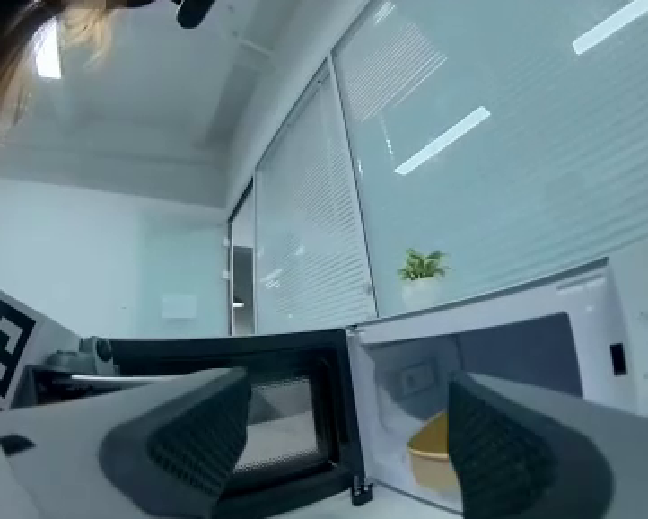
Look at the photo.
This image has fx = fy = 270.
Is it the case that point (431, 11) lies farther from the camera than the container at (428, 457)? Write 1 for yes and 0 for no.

1

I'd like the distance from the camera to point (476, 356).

1.5 ft.

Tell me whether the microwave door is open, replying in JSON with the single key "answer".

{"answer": "yes"}

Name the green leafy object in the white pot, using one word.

Plant

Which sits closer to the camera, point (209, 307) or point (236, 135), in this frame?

Point (209, 307).

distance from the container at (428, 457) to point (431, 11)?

3.5 ft.

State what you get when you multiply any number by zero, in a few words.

Always zero

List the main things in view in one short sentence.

There is an open microwave with a yellowish container inside, a potted plant, glass panels with blinds, and two gripper fingers.

